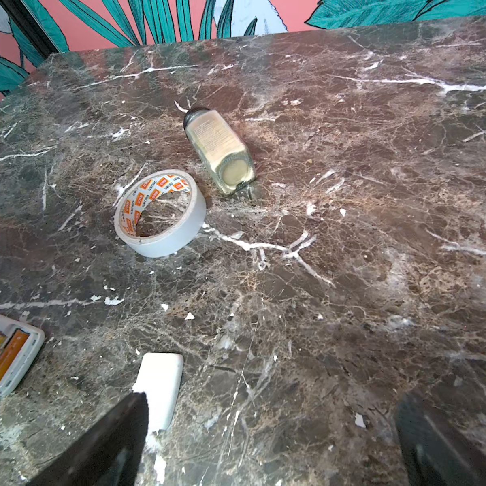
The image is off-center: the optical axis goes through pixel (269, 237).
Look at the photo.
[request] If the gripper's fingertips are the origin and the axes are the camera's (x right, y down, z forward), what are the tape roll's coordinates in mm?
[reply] -121, -124, 212
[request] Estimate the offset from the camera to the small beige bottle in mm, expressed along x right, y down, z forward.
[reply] -46, -93, 266
